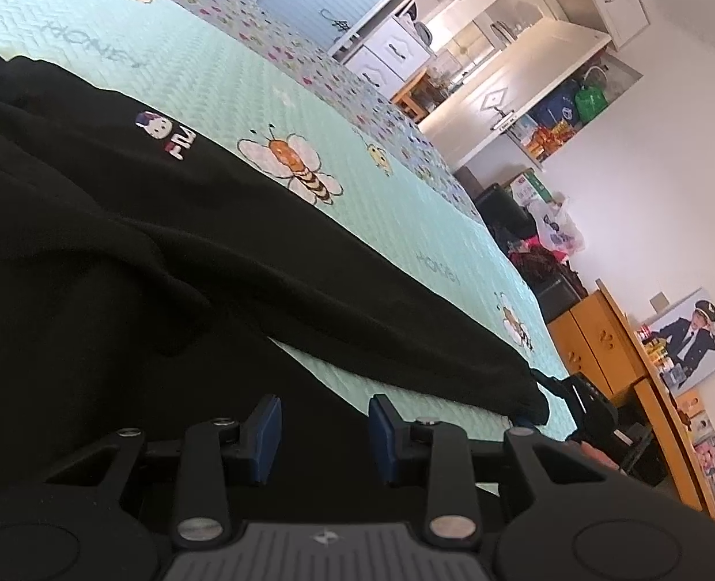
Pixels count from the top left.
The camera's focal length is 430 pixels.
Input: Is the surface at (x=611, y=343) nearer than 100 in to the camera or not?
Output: Yes.
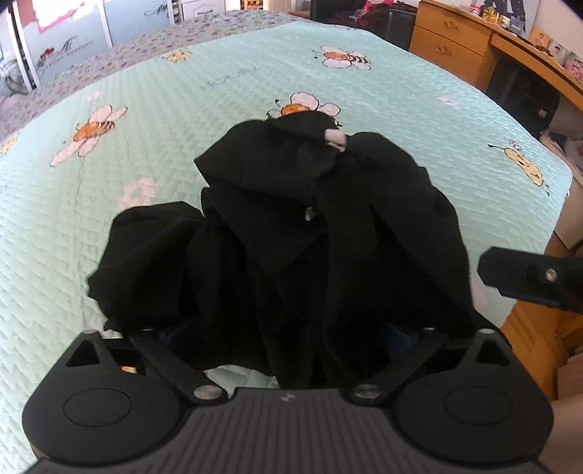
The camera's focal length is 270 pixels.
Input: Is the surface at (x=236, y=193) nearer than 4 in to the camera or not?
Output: No.
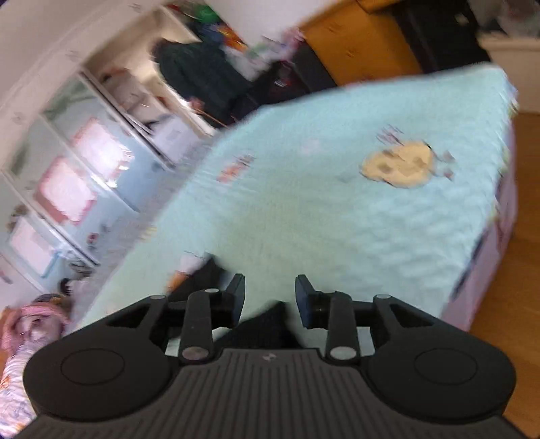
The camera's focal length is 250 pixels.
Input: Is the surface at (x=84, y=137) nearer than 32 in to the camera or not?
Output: No.
